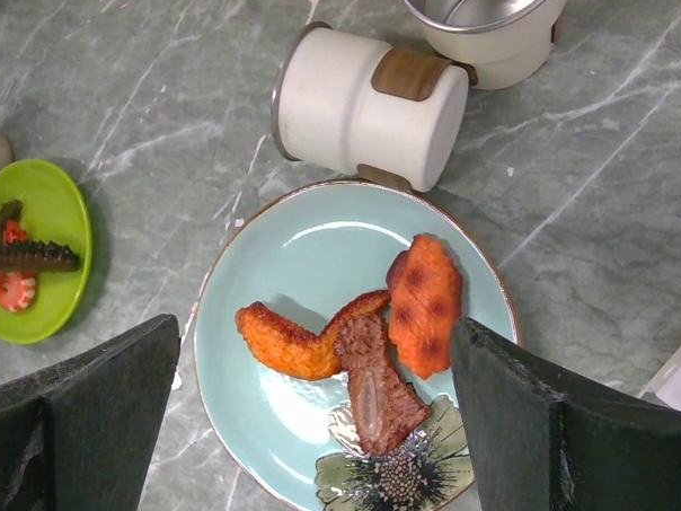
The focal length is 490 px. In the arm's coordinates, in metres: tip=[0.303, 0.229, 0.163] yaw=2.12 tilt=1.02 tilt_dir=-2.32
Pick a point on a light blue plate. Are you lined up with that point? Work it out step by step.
Light blue plate: pixel (308, 256)
Where the gripper would land, going straight down: (415, 319)
Error right in the picture ≈ -0.071 m
Error up in the picture ≈ 0.039 m
Picture right, in the arm's axes = (cos(yaw), sin(yaw)) = (cos(2.12), sin(2.12)) = (-0.522, 0.853)
Picture up, in the arm's axes = (-sin(yaw), cos(yaw)) = (-0.853, -0.522)
Move = error right · picture right + error up · picture up = -0.071 · (-0.522, 0.853) + 0.039 · (-0.853, -0.522) = (0.004, -0.081) m
New position = tip + move = (0.303, 0.229) + (0.004, -0.081) = (0.307, 0.148) m
Length of the move = √(0.004² + (-0.081)²) = 0.081 m
Lined up (within 0.02 m)? 0.081 ≥ 0.02, so no
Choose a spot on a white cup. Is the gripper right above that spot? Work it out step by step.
White cup: pixel (368, 97)
Where the gripper would land, going straight down: (415, 319)
Error right in the picture ≈ -0.010 m
Error up in the picture ≈ 0.107 m
Picture right, in the arm's axes = (cos(yaw), sin(yaw)) = (cos(2.12), sin(2.12)) = (-0.522, 0.853)
Picture up, in the arm's axes = (-sin(yaw), cos(yaw)) = (-0.853, -0.522)
Move = error right · picture right + error up · picture up = -0.010 · (-0.522, 0.853) + 0.107 · (-0.853, -0.522) = (-0.086, -0.064) m
New position = tip + move = (0.303, 0.229) + (-0.086, -0.064) = (0.217, 0.165) m
Length of the move = √((-0.086)² + (-0.064)²) = 0.107 m
Lined up (within 0.02 m)? 0.107 ≥ 0.02, so no
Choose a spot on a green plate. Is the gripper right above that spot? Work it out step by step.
Green plate: pixel (33, 182)
Where the gripper would land, going straight down: (415, 319)
Error right in the picture ≈ -0.325 m
Error up in the picture ≈ 0.112 m
Picture right, in the arm's axes = (cos(yaw), sin(yaw)) = (cos(2.12), sin(2.12)) = (-0.522, 0.853)
Picture up, in the arm's axes = (-sin(yaw), cos(yaw)) = (-0.853, -0.522)
Move = error right · picture right + error up · picture up = -0.325 · (-0.522, 0.853) + 0.112 · (-0.853, -0.522) = (0.074, -0.336) m
New position = tip + move = (0.303, 0.229) + (0.074, -0.336) = (0.377, -0.107) m
Length of the move = √(0.074² + (-0.336)²) = 0.344 m
Lined up (within 0.02 m)? 0.344 ≥ 0.02, so no
